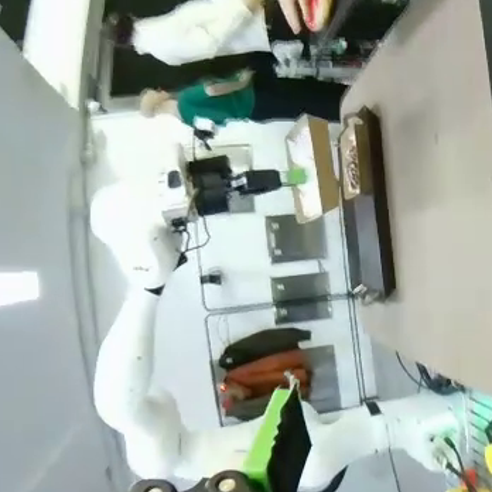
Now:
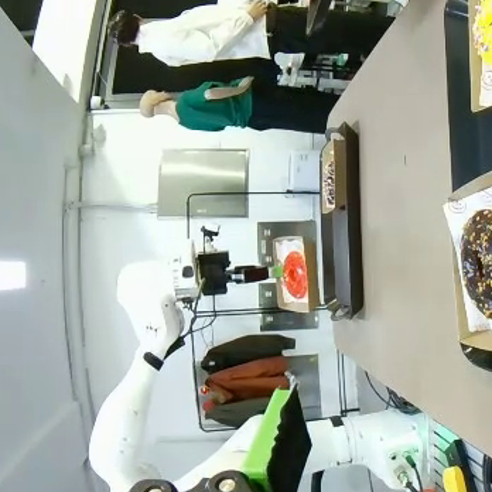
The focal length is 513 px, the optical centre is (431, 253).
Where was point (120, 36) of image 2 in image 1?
[116, 36]
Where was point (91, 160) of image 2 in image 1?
[93, 166]
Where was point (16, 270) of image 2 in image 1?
[26, 282]
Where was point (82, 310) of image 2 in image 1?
[94, 316]
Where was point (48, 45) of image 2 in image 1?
[41, 54]
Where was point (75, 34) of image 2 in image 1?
[69, 41]
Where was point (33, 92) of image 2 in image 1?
[31, 102]
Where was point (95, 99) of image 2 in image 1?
[93, 104]
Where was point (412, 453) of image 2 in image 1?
[450, 433]
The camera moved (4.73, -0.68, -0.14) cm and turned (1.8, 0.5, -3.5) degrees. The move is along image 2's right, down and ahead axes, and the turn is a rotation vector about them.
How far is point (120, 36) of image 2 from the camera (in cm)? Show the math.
Match in image 1: (116, 36)
Lens distortion: too large to triangulate
Estimated depth: about 211.3 cm
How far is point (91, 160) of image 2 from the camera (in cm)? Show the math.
Match in image 1: (93, 166)
Lens distortion: too large to triangulate
Estimated depth: about 366.9 cm
